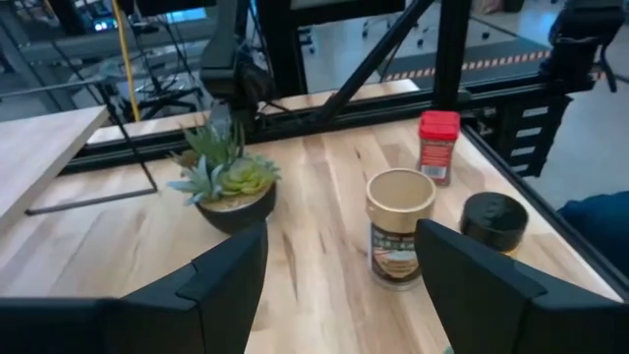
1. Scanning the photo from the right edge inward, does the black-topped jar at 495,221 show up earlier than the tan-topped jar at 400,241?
yes
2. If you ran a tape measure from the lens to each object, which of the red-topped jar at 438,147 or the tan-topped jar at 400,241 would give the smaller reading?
the tan-topped jar
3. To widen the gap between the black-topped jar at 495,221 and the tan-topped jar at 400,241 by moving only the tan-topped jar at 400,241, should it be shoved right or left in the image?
left
